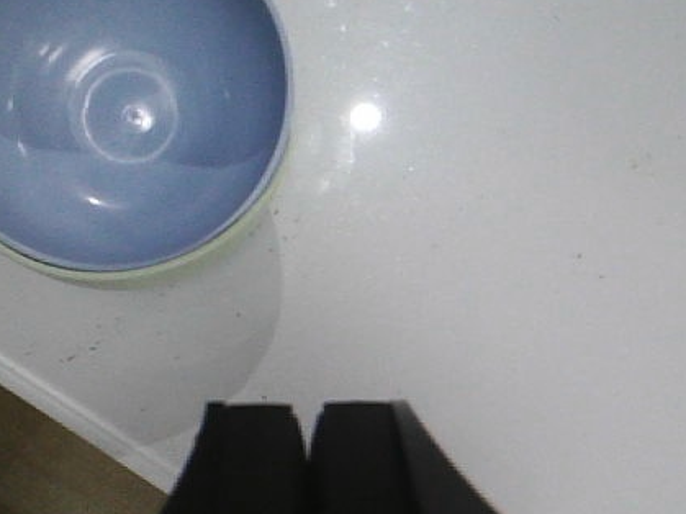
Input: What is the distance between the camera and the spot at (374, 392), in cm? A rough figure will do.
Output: 33 cm, roughly.
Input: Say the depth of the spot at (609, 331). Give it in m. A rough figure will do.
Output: Roughly 0.34 m from the viewpoint.
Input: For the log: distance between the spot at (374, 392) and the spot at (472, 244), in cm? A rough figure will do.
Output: Close to 8 cm.
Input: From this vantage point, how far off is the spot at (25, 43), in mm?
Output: 313 mm, roughly.
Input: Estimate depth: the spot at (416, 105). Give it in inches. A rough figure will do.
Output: 15 in, roughly.
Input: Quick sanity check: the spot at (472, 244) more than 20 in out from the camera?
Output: no
